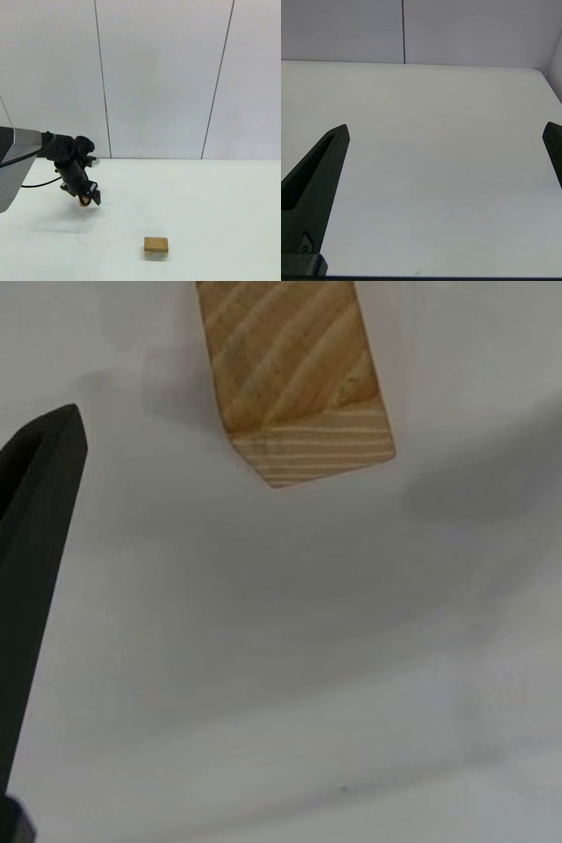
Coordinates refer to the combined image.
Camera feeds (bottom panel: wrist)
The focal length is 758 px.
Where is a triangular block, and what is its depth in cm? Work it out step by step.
Pixel: (291, 346)
Opposite edges: (211, 372), (366, 332)
Span in the image = √((366 - 211)² + (372 - 332)²) = 160 px
Real span ≈ 2.5 cm
Distance from the camera = focal length · real span / span in the image = 758 · 2.5 / 160 = 11.8 cm
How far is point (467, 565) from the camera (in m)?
0.158
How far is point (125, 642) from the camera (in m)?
0.166
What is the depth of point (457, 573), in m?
0.159
